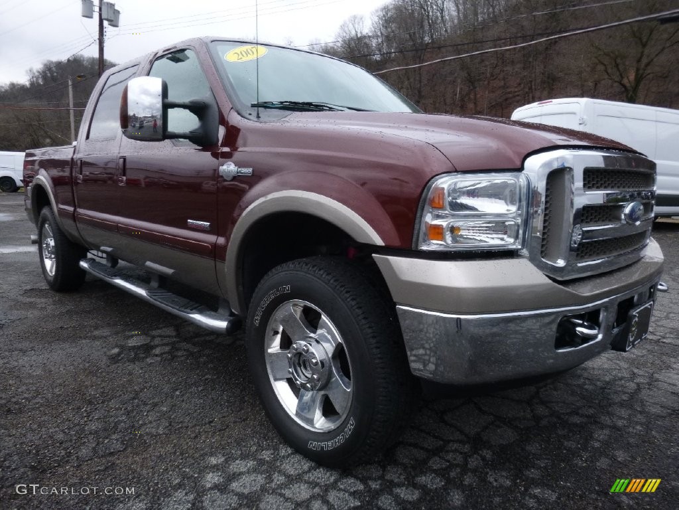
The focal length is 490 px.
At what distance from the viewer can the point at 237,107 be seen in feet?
8.01

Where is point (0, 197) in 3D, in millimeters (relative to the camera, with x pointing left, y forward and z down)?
(13576, 19828, -2300)

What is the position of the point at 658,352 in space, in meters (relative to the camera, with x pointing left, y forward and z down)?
(-2.09, 3.24, 0.64)

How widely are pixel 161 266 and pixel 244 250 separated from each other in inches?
37.5

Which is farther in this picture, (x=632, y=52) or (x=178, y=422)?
(x=632, y=52)

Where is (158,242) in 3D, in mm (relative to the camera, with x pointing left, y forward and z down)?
(1066, 2916, -76)

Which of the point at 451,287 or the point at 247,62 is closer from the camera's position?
the point at 451,287

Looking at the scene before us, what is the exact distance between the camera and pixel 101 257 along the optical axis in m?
4.22

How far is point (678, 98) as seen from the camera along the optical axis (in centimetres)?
2334

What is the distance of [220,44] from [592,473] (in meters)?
2.81

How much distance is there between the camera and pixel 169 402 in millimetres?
2551

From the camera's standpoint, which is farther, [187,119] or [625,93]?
[625,93]

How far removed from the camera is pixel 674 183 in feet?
29.1

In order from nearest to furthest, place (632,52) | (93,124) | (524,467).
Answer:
(524,467) → (93,124) → (632,52)

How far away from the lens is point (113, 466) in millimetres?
2016

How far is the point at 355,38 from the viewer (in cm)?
1980

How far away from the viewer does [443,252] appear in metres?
1.62

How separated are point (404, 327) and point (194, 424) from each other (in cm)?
127

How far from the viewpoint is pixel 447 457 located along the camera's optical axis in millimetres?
2086

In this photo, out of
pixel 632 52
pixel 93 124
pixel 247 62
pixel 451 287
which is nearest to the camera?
pixel 451 287

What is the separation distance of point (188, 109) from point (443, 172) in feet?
4.87

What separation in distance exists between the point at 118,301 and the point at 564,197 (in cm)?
394

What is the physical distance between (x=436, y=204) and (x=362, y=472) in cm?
112
